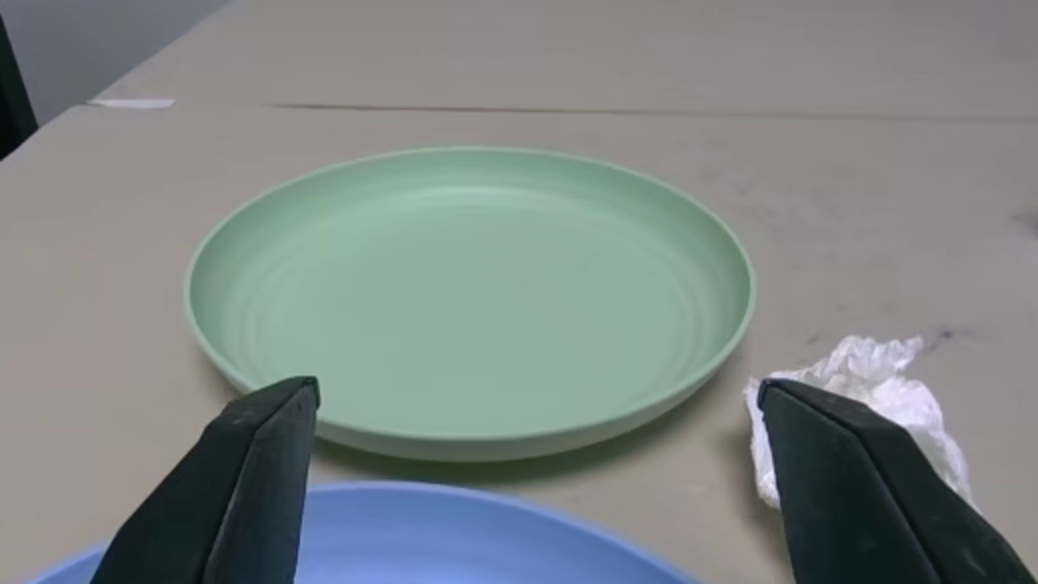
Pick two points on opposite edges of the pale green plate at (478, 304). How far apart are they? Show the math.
Physical size ≈ 18.8 cm
Endpoints: (189, 304), (753, 304)
Size in pixels = 753 - 189 = 564 px
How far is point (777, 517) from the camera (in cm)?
21.9
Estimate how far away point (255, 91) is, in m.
0.57
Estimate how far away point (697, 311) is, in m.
0.28
